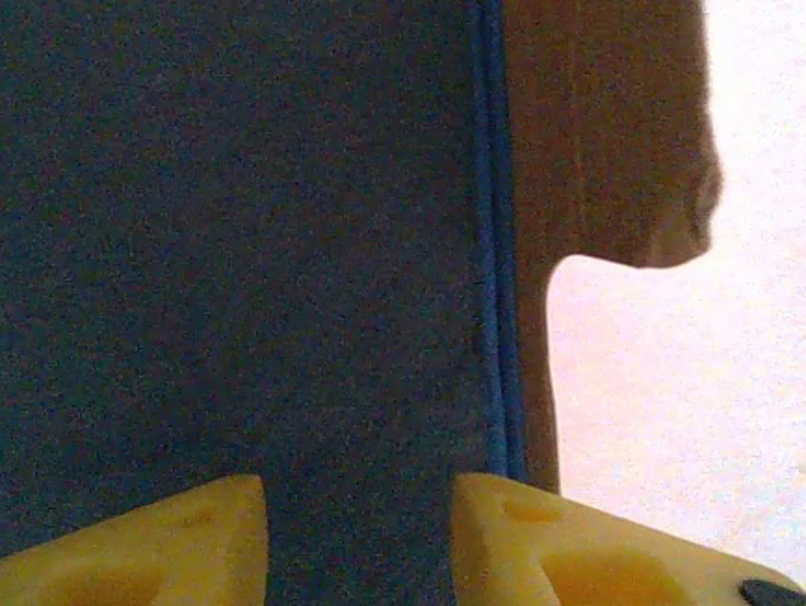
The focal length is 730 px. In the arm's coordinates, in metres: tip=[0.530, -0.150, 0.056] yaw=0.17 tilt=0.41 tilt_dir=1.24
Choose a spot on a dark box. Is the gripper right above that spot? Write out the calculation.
Dark box: pixel (103, 131)
Going straight down, the gripper lands at: (336, 464)
Offset right in the picture ≈ -0.031 m
Offset up in the picture ≈ 0.049 m
Picture right, in the arm's axes = (cos(yaw), sin(yaw)) = (cos(0.17), sin(0.17)) = (0.986, 0.169)
Picture up, in the arm's axes = (-sin(yaw), cos(yaw)) = (-0.169, 0.986)
Move = offset right × picture right + offset up × picture up = -0.031 × (0.986, 0.169) + 0.049 × (-0.169, 0.986) = (-0.039, 0.043) m
Target = tip + move = (0.530, -0.150) + (-0.039, 0.043) = (0.491, -0.107) m
Length of the move = √((-0.039)² + 0.043²) = 0.058 m
Lined up (within 0.02 m)? 0.058 ≥ 0.02, so no
